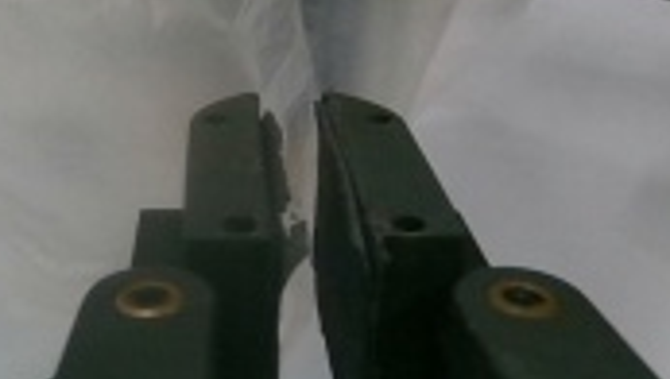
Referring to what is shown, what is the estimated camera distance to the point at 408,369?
8.0 cm

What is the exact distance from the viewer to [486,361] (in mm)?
64

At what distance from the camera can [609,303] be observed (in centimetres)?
32.4

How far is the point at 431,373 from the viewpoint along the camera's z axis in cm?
8.1

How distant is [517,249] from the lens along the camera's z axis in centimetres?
34.2

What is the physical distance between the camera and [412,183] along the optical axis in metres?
0.087

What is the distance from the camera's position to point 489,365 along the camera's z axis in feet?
0.209

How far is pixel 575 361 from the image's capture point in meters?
0.064

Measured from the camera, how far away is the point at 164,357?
58 mm
